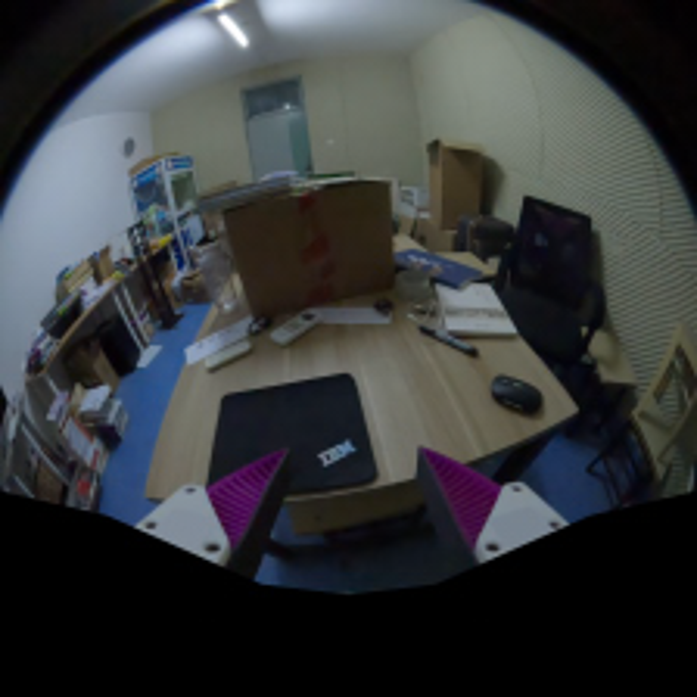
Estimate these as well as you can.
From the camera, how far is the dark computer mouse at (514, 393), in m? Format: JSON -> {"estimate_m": 0.387}
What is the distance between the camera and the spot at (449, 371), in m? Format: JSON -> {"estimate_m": 0.484}
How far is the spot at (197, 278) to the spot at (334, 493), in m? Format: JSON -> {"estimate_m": 2.871}
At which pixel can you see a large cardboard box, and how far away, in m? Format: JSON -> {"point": [309, 244], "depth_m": 0.618}
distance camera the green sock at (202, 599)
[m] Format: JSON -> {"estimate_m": null}
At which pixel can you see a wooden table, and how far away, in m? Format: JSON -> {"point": [421, 381], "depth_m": 0.474}
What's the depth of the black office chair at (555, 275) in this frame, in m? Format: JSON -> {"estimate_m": 1.083}
